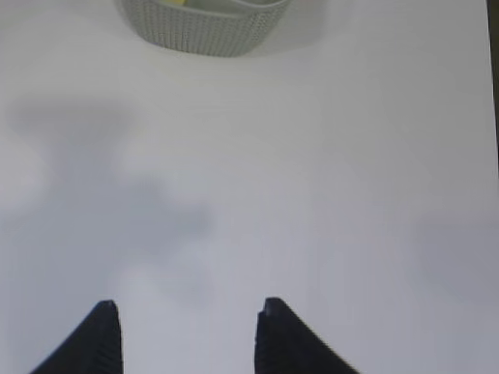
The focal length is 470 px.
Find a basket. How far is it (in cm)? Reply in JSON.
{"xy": [214, 28], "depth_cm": 38.8}
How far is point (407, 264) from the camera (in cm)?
41.0
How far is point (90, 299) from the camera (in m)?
0.381
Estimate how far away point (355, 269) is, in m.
0.405
